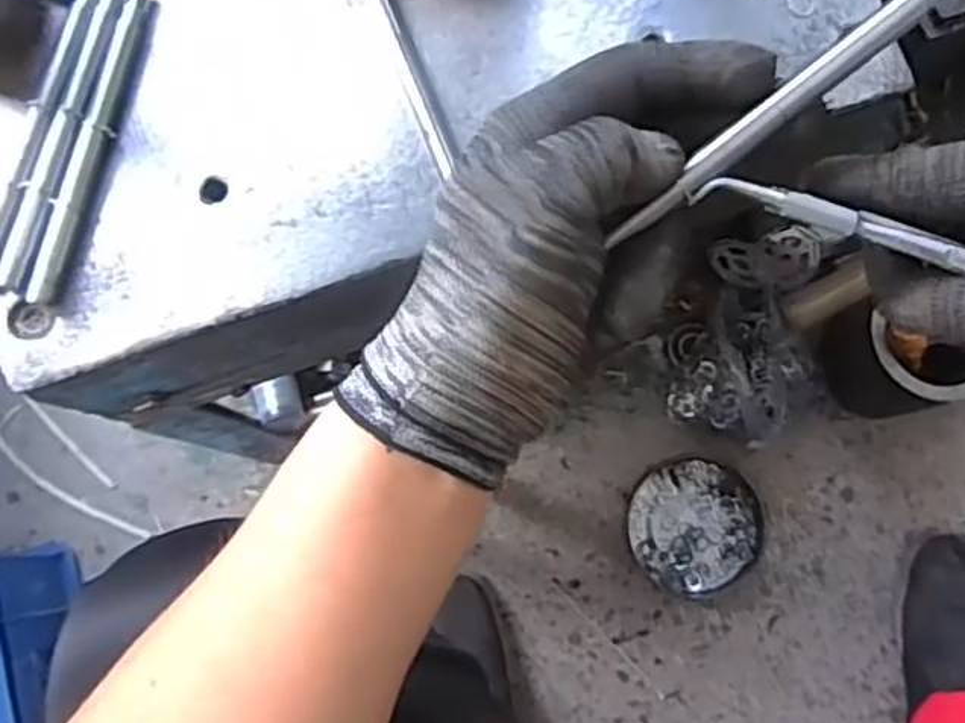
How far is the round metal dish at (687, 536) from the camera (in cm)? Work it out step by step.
Endpoints: (695, 456), (695, 598)
Actual size ≈ 13.2 cm
Size in the image = 598 - 456 = 142 px
Focal length ≈ 890 px
Distance from the camera = focal length · actual size / size in the image = 890 · 13.2 / 142 = 82.7 cm
